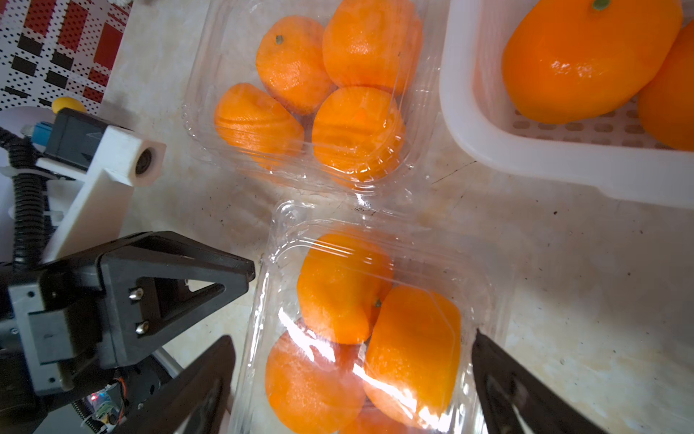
Query: How far is the orange at column 586, row 50 laterally from where the fingertips are?
A: left: 12.6 cm B: right: 12.6 cm
Result: B
Query: What is the remaining forward travel for the fingers to reach the white basket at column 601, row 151?
Result: 2.5 cm
Query: the container at column 239, row 21 relative to the jaws, all three axes please
A: left: 14.3 cm, then up: 15.4 cm, then forward: 31.5 cm B: right: 14.3 cm, then down: 15.4 cm, then forward: 31.5 cm C: right: 14.3 cm, then up: 15.4 cm, then forward: 31.5 cm D: left: 14.3 cm, then down: 15.4 cm, then forward: 31.5 cm
Result: A
Query: How far does the camera sit from the orange at column 586, row 50?
A: 6.5 cm B: 26.1 cm C: 13.0 cm D: 52.4 cm
Result: C
